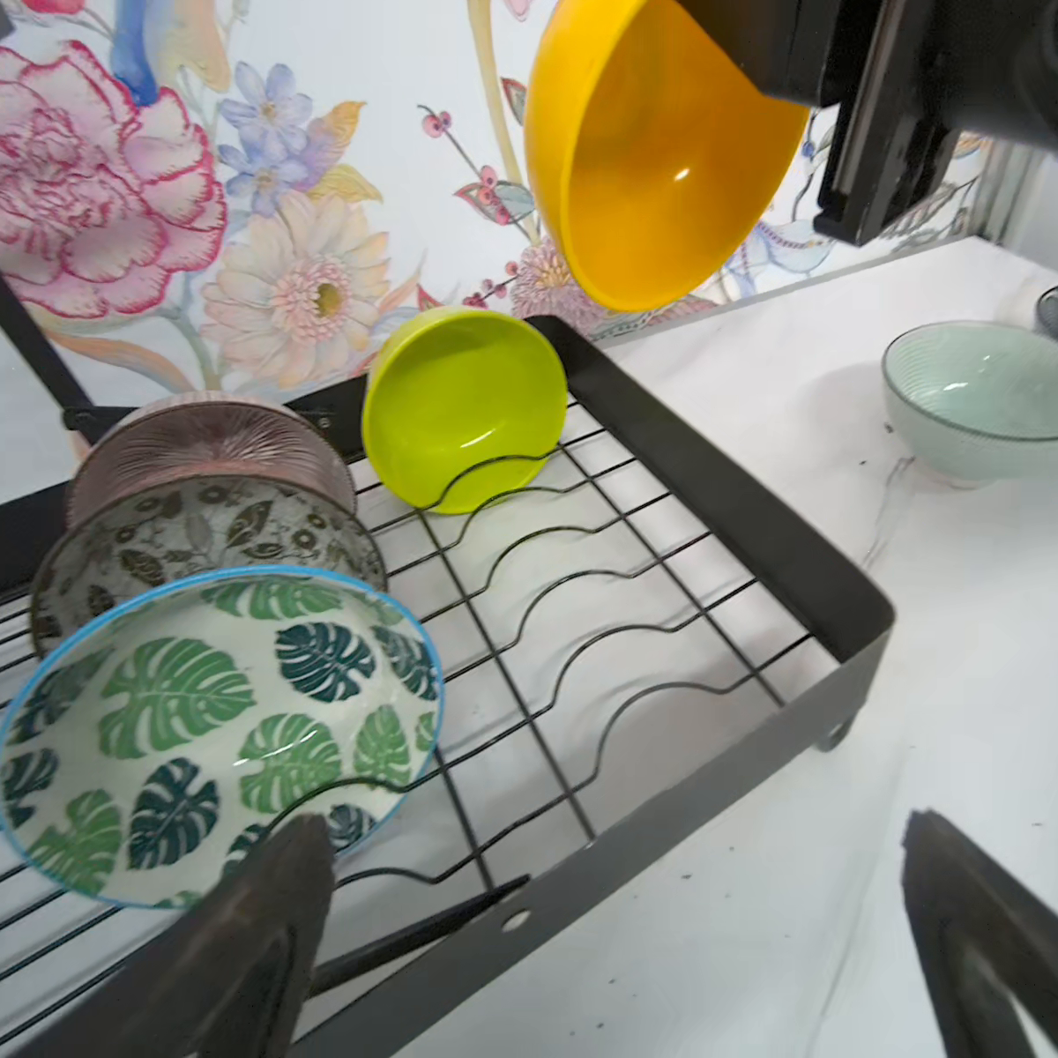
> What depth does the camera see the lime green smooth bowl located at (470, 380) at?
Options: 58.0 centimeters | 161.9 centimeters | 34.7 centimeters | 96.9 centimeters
34.7 centimeters
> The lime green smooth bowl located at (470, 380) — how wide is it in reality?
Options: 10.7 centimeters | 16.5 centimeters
10.7 centimeters
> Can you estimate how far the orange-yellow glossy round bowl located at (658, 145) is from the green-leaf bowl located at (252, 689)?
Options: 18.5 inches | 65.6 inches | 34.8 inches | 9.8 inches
9.8 inches
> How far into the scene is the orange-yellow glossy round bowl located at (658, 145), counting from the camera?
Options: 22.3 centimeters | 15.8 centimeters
22.3 centimeters
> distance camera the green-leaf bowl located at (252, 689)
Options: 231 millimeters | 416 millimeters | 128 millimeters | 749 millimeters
231 millimeters
